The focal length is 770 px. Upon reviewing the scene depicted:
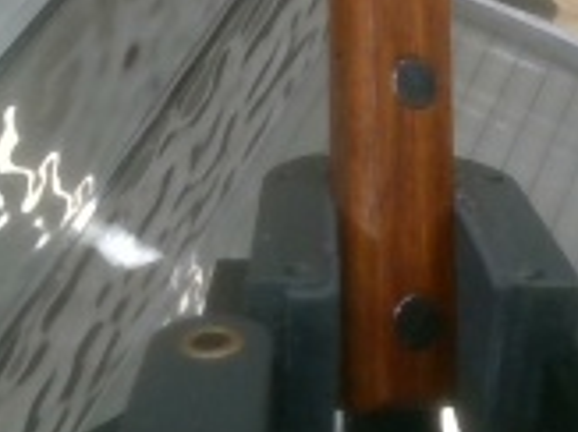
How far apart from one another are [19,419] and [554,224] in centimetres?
16.1

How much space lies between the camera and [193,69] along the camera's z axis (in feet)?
0.80

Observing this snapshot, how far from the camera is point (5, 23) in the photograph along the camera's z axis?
0.26 m

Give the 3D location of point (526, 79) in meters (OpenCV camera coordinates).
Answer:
(0.078, -0.045, 0.247)

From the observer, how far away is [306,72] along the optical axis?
0.801 feet

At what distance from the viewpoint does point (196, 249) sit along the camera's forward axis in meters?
0.23

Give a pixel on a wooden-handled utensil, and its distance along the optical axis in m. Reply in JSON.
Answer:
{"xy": [388, 8], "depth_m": 0.074}

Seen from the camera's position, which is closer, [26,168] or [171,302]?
[26,168]

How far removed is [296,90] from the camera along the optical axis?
242 mm

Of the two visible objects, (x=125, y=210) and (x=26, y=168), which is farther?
(x=125, y=210)

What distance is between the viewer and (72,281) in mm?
225

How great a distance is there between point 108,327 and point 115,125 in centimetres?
5.7

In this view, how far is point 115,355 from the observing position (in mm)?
217

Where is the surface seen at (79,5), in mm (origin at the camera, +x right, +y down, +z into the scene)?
(-48, -49, 176)

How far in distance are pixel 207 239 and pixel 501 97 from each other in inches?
4.11

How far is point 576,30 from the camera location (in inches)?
9.81

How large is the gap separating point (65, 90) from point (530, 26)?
0.506ft
